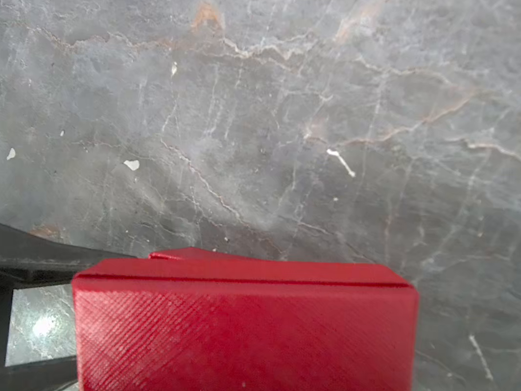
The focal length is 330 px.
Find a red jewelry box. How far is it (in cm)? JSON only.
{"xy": [245, 362], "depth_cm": 7.9}
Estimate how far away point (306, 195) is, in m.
0.145
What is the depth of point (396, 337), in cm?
7.8
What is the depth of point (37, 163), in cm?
22.6
